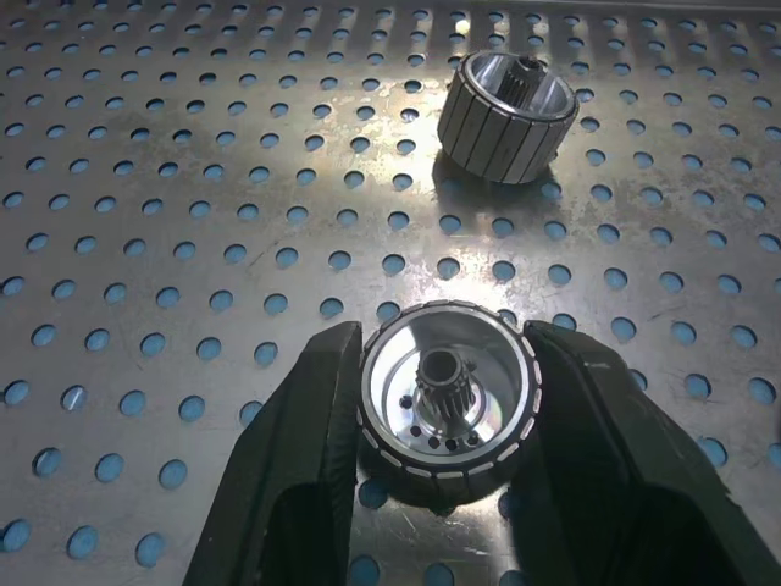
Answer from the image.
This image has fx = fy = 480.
### How wide must the gripper open to fit around the metal roller near column 508, row 112 (m)? Reply in plain English.
A grasp on the metal roller near column 508, row 112 requires a jaw opening of about 0.035m.

### What depth would a depth sensor at the camera report for the metal roller near column 508, row 112 (m)? Reply in plain English.
The depth of the metal roller near column 508, row 112 is 0.127m.

